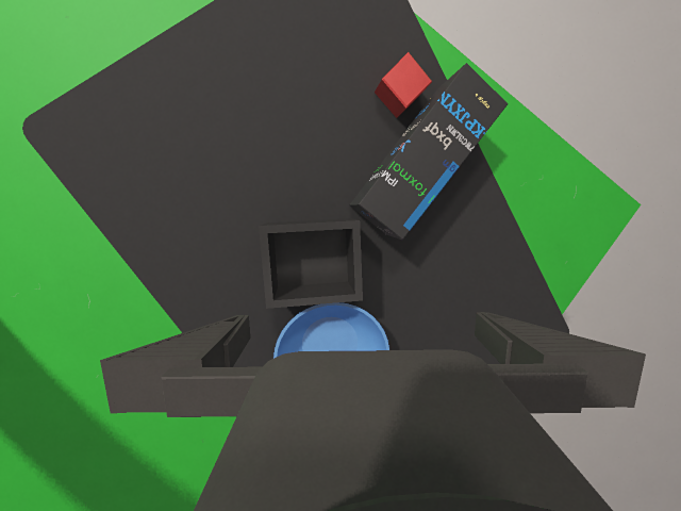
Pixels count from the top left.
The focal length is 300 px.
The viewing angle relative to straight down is 11°.
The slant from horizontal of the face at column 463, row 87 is 0°.
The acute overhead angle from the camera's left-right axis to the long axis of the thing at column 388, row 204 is 52°.
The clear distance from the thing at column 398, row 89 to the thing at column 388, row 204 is 0.011 m.
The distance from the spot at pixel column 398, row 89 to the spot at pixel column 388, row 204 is 0.109 m.
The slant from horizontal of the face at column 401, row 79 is 0°.
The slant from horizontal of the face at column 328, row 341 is 0°.
